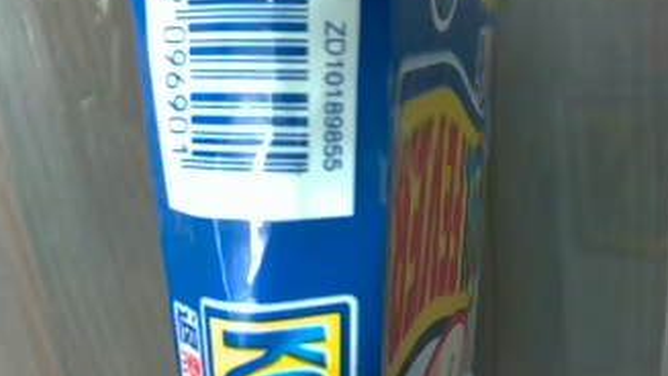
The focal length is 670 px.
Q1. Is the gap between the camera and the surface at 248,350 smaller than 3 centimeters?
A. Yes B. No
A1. B

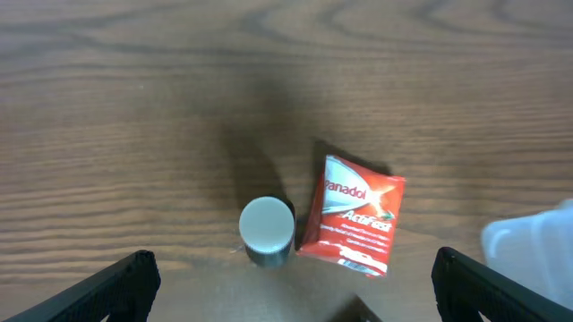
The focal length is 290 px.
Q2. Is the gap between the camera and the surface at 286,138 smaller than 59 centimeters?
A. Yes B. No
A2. A

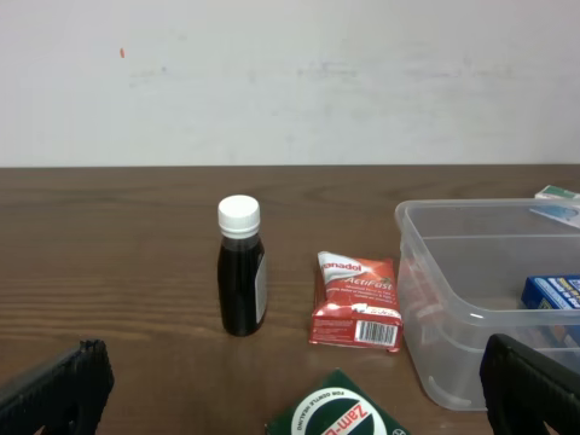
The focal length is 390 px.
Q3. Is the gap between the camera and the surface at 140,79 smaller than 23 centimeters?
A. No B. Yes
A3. A

